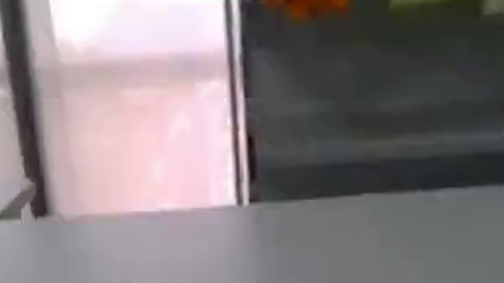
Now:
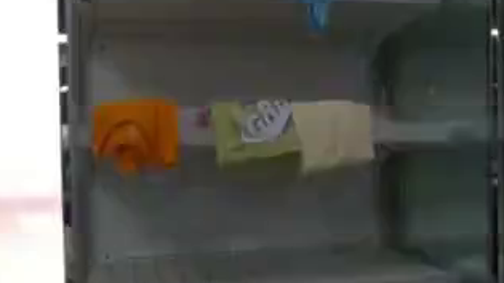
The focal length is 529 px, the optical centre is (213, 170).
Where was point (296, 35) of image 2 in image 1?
out of view
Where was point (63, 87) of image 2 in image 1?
out of view
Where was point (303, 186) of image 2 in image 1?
[465, 37]
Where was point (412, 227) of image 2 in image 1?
out of view
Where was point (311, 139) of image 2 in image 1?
out of view
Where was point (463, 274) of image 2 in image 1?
out of view
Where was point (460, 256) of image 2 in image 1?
out of view
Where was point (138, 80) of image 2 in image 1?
out of view
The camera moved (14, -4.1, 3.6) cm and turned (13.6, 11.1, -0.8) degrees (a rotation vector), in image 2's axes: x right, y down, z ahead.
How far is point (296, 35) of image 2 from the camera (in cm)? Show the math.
Match in image 1: out of view, so can't triangulate
Depth by eye ≈ 162.8 cm
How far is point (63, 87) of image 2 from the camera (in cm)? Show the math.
Match in image 1: out of view, so can't triangulate
Depth by eye ≈ 100.2 cm
